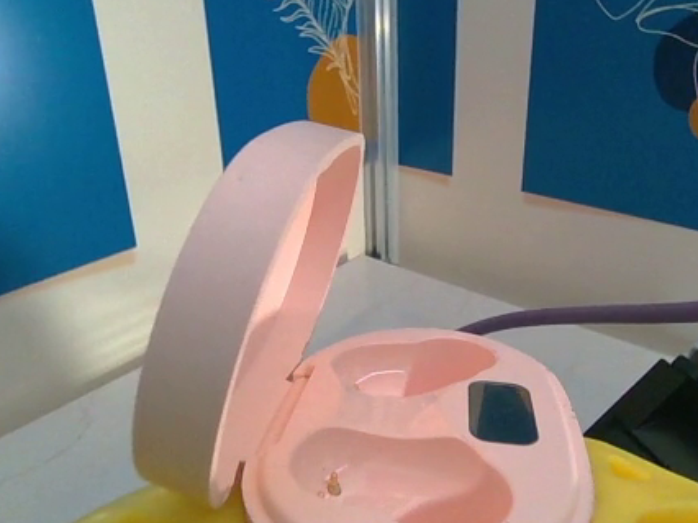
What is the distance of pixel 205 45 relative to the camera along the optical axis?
0.724 meters

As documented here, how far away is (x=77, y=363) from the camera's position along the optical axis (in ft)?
2.329

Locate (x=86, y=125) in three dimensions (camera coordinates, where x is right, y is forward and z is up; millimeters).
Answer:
(-255, 650, 133)

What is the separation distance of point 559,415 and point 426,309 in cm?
75.1

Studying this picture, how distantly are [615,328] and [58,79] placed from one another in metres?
0.693

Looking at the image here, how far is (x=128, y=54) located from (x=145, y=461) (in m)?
0.667

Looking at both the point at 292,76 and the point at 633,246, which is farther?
the point at 292,76

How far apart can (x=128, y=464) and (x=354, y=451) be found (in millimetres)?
579

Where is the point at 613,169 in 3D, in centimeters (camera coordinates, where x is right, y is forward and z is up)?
(32.2, 75.4, 11.2)

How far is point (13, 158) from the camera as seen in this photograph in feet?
2.000

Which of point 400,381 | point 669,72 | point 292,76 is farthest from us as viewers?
point 292,76

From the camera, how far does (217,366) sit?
0.207 ft

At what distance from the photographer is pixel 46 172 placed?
635mm

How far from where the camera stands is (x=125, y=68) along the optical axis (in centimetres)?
66.3

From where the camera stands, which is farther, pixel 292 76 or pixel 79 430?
pixel 292 76

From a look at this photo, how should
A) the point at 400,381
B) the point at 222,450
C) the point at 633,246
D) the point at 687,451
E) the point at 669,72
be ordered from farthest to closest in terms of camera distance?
the point at 633,246, the point at 669,72, the point at 687,451, the point at 400,381, the point at 222,450

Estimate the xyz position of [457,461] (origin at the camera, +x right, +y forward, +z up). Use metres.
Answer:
(0.013, 0.074, -0.023)

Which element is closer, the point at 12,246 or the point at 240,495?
the point at 240,495

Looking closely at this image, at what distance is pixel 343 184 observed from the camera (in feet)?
0.324

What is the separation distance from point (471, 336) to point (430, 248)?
89.6cm

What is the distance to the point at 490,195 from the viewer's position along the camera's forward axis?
886mm

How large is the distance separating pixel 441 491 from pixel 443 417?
1.0cm

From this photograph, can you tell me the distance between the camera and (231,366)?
0.206 feet
